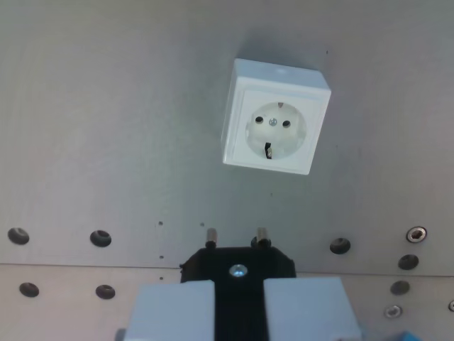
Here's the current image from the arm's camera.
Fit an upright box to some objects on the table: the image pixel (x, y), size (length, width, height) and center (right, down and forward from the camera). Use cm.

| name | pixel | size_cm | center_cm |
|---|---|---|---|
| white power socket | [275, 114] | [6.0, 6.0, 5.2] | [3.0, -3.9, 29.7] |

